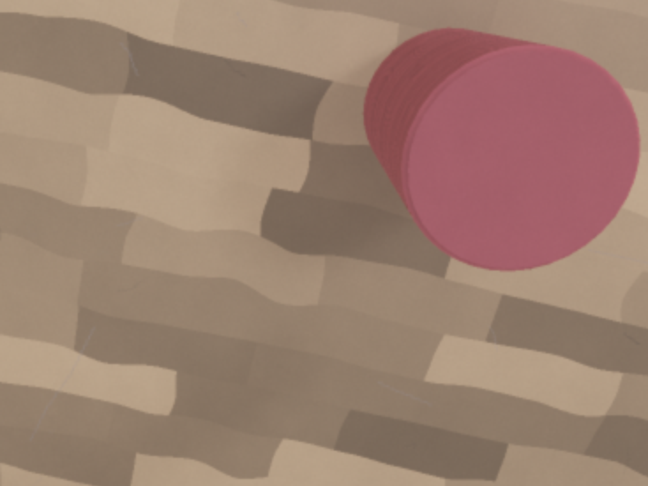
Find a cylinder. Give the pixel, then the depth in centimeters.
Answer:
(502,145), 11.5 centimeters

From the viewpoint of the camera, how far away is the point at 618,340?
20.1cm

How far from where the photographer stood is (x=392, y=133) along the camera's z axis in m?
0.126

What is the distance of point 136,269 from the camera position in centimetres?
18.1

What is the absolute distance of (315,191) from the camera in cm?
17.6

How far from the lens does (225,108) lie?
16.4cm

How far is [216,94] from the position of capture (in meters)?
0.163
